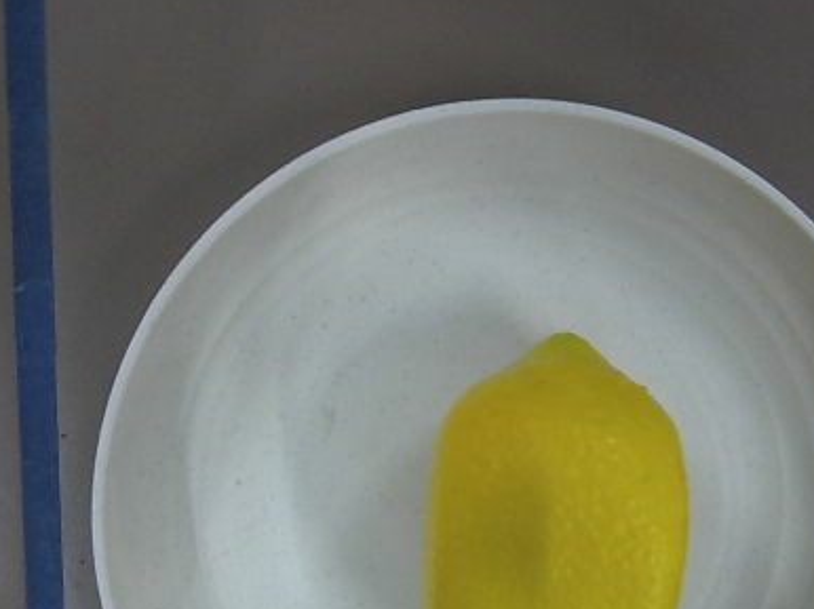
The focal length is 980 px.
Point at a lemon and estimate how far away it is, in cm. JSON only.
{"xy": [557, 489], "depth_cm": 19.4}
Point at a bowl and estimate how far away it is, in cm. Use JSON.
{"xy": [454, 234], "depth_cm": 24.5}
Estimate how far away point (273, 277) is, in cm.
23.9
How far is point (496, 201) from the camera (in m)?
0.24
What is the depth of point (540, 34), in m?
0.24
